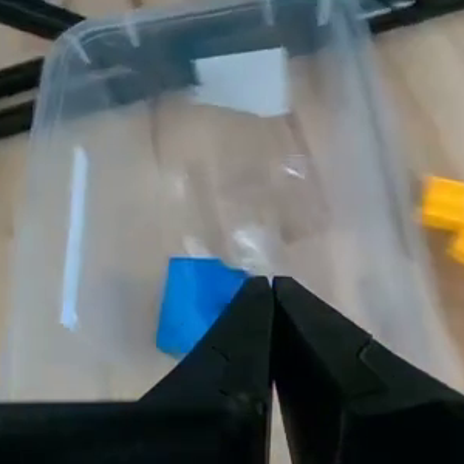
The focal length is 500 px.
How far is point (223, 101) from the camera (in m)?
0.456
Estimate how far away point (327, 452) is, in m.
0.066
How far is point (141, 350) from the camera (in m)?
0.363
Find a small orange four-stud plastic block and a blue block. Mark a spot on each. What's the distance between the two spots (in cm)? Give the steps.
Small orange four-stud plastic block: pixel (450, 195), depth ≈ 35.0 cm
Blue block: pixel (206, 282), depth ≈ 34.2 cm
Difference in the image plane ≈ 18.0 cm
Depth difference = 35.0 − 34.2 = 0.8 cm
Distance = √(difference in the image plane² + depth difference²) = √(18.0² + 0.8²) = 18.0 cm
